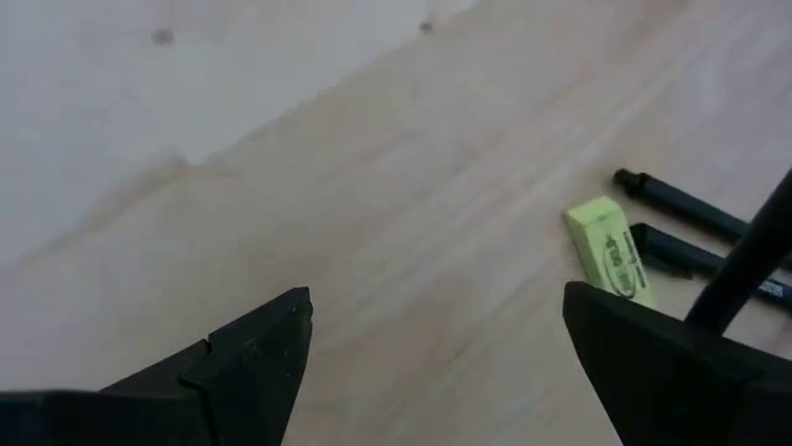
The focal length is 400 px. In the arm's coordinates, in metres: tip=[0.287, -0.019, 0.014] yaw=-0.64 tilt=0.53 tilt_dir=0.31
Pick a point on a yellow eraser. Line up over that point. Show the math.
Yellow eraser: pixel (598, 224)
Spot straight below the gripper: (406, 289)
Offset right in the image ≈ 0.075 m
Offset up in the image ≈ 0.023 m
Image right, in the arm's axes = (cos(yaw), sin(yaw)) = (cos(-0.64), sin(-0.64)) = (0.802, -0.597)
Image up, in the arm's axes = (-sin(yaw), cos(yaw)) = (0.597, 0.802)
Move = offset right × image right + offset up × image up = 0.075 × (0.802, -0.597) + 0.023 × (0.597, 0.802) = (0.074, -0.026) m
Goal = tip + move = (0.287, -0.019) + (0.074, -0.026) = (0.361, -0.045) m
Length of the move = √(0.074² + (-0.026)²) = 0.078 m
Lined up to begin with (within 0.02 m)? 0.078 ≥ 0.02, so no
